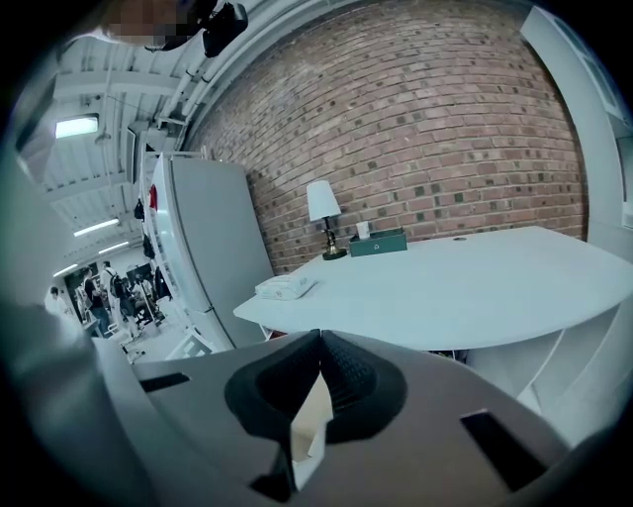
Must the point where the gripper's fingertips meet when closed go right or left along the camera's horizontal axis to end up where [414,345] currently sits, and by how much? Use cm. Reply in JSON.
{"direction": "right", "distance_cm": 14.8}

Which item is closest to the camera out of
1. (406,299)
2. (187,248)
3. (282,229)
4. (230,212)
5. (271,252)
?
(406,299)

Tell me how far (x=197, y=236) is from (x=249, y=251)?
353 mm

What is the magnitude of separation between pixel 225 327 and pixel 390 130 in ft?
4.492

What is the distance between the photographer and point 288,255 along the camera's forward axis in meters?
1.088

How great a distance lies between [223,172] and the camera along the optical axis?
2.649 ft

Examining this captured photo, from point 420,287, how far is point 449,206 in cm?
54.3

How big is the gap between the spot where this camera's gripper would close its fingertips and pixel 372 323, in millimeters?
200

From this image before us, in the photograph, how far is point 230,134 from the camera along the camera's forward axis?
1.016m

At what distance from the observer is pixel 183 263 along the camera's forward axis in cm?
59.0

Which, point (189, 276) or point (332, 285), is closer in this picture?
point (332, 285)

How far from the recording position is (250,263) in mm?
951

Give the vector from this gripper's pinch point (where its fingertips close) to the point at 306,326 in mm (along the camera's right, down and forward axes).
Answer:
(-22, 104, 190)

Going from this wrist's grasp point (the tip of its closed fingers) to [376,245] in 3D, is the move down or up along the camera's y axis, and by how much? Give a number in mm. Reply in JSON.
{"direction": "up", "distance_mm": 84}

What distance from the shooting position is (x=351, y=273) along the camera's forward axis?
51.7 cm

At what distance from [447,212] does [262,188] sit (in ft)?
3.802

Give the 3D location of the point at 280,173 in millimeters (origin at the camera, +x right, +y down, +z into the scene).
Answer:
(-264, -524, 916)

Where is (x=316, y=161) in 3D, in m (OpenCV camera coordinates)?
(-0.022, -0.525, 0.792)

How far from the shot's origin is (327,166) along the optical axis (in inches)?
30.43

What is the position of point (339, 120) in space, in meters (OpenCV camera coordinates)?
(0.109, -0.724, 0.661)

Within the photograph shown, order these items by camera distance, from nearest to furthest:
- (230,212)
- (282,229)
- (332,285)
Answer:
1. (332,285)
2. (230,212)
3. (282,229)

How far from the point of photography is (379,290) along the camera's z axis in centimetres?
35.9

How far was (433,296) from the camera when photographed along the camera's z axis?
0.267 meters

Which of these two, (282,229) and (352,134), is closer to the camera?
(352,134)

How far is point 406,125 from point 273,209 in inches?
37.57

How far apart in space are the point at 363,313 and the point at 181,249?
2.738ft

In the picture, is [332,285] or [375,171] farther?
[375,171]
